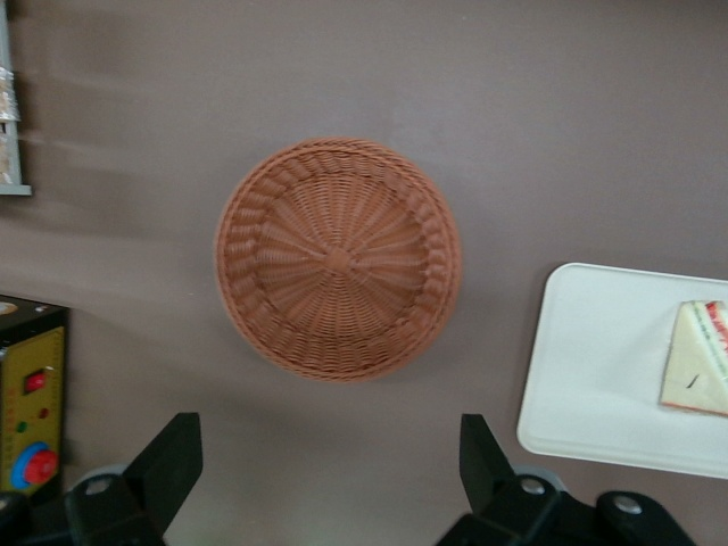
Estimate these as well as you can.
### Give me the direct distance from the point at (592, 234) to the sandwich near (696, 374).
roughly 20.8 cm

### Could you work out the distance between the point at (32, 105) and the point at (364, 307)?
roughly 50.0 cm

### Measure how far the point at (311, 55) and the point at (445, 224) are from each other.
roughly 26.3 cm

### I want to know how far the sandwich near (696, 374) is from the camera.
roughly 52.9 cm

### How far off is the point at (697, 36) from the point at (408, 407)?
roughly 56.4 cm

